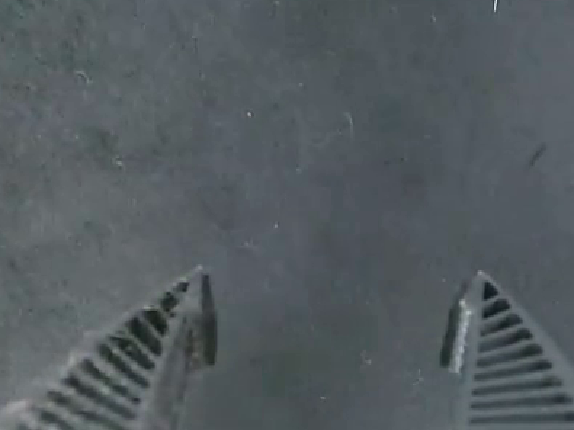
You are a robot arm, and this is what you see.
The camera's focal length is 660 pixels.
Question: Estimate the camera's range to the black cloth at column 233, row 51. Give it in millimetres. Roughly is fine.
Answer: Around 222 millimetres

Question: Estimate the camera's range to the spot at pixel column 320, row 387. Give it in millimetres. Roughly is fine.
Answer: Around 237 millimetres

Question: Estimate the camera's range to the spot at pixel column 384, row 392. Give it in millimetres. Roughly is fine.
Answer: Around 239 millimetres

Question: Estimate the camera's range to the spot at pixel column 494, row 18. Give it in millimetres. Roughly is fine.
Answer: Around 227 millimetres

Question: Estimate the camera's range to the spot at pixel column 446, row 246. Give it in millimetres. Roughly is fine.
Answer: Around 235 millimetres

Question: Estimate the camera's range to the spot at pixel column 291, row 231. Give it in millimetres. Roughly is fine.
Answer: Around 230 millimetres

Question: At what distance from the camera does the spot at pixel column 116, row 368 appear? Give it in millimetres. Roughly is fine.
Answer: Around 102 millimetres

